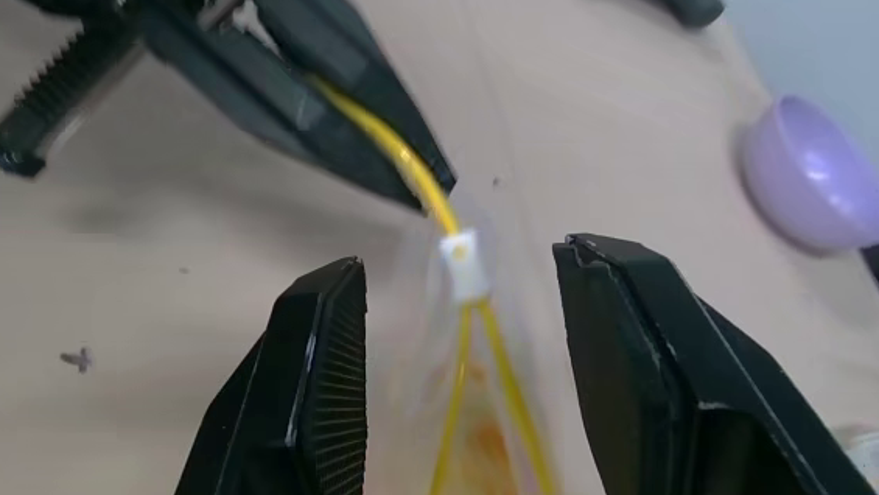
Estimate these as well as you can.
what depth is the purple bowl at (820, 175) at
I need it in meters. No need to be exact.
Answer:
I'd estimate 0.48 meters.
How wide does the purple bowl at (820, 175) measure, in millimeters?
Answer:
Best guess: 118 millimeters.
